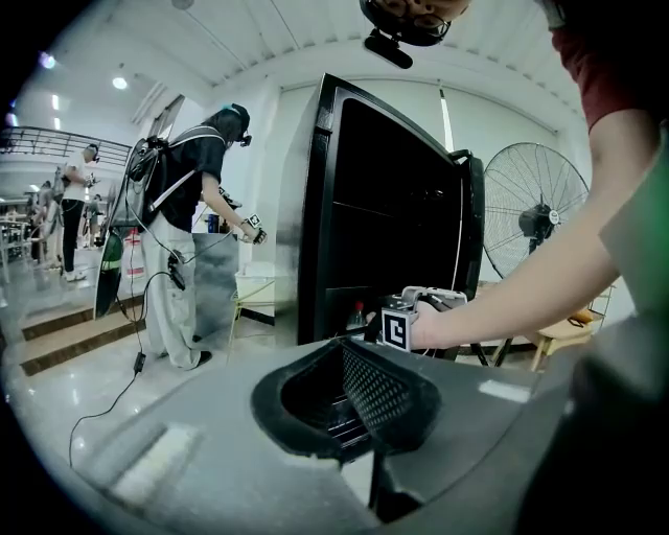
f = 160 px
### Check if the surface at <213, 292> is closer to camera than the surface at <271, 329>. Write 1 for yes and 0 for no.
1

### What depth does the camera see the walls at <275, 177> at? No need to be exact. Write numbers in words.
one hundred thirty-three centimetres

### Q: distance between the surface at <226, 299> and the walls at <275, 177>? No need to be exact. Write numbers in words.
one hundred nineteen centimetres

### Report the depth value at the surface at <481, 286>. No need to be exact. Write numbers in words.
one hundred seventeen centimetres

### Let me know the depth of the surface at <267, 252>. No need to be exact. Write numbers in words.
one hundred forty-four centimetres

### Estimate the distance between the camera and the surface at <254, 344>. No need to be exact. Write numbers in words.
one hundred five centimetres

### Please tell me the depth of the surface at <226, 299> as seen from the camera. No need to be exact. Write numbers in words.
one hundred fourteen centimetres

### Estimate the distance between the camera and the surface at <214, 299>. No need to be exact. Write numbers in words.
one hundred four centimetres

